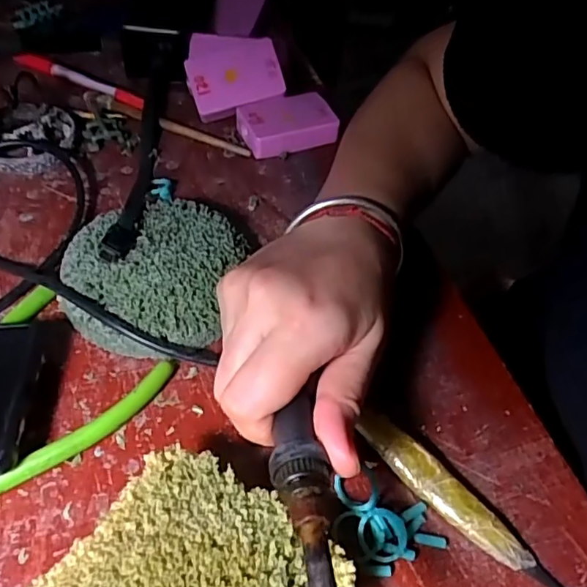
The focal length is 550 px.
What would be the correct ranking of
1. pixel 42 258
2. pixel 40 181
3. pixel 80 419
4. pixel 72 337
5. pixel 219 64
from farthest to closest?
pixel 219 64, pixel 40 181, pixel 42 258, pixel 72 337, pixel 80 419

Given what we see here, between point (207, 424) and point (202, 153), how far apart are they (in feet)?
0.714

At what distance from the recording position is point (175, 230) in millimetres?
323

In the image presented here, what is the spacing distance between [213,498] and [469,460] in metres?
0.130

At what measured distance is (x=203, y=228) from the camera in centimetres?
32.7

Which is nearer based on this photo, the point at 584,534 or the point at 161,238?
the point at 584,534

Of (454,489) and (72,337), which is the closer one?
(454,489)

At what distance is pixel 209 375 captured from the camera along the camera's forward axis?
0.289m

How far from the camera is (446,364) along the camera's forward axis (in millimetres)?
303

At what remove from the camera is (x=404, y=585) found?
9.12 inches

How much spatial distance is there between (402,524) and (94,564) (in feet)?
0.417

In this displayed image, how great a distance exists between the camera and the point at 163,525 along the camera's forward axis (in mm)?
204

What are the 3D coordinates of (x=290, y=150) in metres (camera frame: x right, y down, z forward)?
(-0.002, -0.108, 0.413)

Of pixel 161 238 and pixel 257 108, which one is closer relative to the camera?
pixel 161 238

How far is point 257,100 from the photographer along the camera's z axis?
1.363 ft

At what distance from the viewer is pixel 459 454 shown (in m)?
0.270

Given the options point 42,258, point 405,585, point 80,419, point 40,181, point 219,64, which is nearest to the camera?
point 405,585

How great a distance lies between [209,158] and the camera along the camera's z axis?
40.6cm

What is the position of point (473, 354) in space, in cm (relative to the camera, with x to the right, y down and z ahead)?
(10.2, 3.5, 31.1)

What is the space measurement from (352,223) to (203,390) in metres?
0.115

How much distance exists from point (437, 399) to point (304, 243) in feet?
0.362

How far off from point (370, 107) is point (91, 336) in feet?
0.766

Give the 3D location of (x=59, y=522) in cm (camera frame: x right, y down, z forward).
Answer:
(-10.2, 10.0, 24.0)
